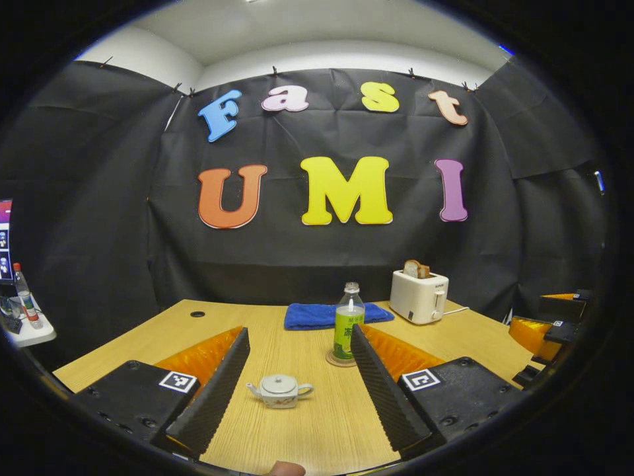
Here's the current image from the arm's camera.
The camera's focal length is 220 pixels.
1. What's the distance from my viewpoint to the round coaster seen at x=333, y=361 (inches)?
15.7
2. What's the distance from my viewpoint to the spot at x=401, y=361 (inches)?
3.5
3. What's the distance from my viewpoint to the small white ceramic teapot seen at x=279, y=390 (inches)?
8.4
